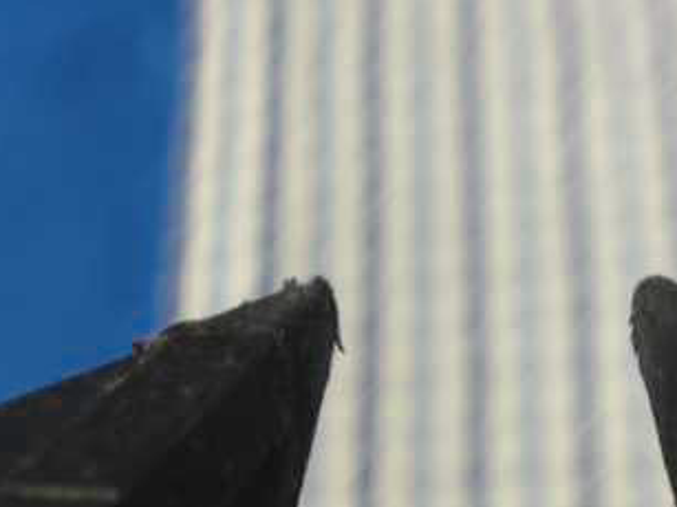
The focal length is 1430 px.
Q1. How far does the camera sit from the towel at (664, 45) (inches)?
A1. 16.3in.

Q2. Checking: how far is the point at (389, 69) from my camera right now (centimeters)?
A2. It's roughly 42.2cm from the lens.

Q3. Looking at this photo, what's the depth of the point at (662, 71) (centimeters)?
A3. Roughly 40.9cm.

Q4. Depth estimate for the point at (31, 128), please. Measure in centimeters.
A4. Estimated at 44.2cm.

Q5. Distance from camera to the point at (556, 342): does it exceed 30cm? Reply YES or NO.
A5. YES

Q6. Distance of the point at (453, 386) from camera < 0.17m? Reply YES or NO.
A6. NO

